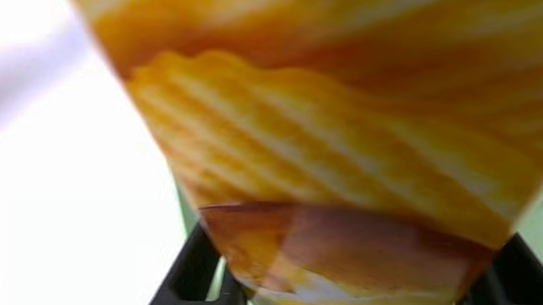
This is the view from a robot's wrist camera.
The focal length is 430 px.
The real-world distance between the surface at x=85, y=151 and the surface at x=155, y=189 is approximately 7.1 cm.
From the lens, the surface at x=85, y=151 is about 30.4 cm away.
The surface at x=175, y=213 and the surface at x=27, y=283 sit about 9.3 cm from each other.
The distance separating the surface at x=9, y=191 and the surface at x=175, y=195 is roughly 12.3 cm.
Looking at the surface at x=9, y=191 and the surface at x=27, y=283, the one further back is the surface at x=9, y=191.
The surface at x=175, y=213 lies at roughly 25.2 cm from the camera.
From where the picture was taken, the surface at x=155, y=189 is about 26.8 cm away.
